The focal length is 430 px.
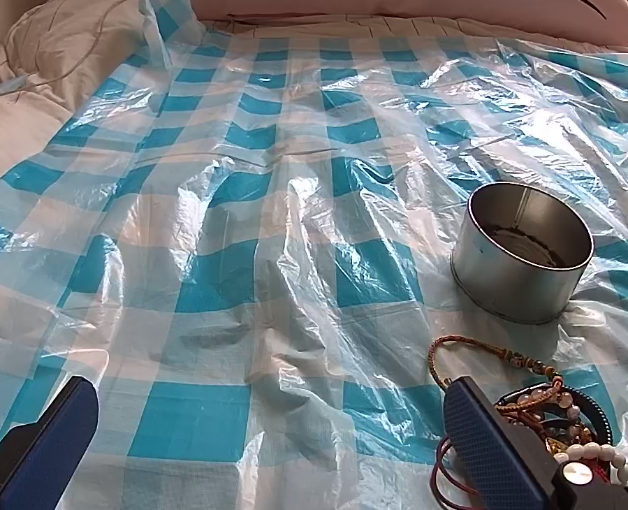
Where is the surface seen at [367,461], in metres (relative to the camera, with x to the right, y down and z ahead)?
(0.024, 0.087, 0.167)

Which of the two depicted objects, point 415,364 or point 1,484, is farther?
point 415,364

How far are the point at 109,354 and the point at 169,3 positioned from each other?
56.0 cm

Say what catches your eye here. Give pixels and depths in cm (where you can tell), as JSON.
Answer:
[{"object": "braided brown cord bracelet", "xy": [480, 348]}, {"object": "round metal tin", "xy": [523, 253]}, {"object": "crinkled blue-and-white checked plastic sheet", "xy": [244, 196], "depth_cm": 30.6}]

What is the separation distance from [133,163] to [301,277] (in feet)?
0.667

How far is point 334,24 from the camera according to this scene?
27.11 inches

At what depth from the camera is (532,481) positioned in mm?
69

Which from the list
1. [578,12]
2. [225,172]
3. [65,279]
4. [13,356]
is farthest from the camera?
[578,12]

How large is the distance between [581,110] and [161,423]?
540 mm

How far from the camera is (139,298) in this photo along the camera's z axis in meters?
0.233

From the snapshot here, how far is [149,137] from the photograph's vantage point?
38.3 cm

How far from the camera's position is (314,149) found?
13.64 inches

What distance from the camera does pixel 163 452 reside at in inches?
6.46

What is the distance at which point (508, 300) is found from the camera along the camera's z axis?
0.214 metres

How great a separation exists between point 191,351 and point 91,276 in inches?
3.38

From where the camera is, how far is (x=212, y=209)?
0.961 ft

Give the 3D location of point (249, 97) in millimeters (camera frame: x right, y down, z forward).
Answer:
(-69, -175, 452)

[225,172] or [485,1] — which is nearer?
[225,172]
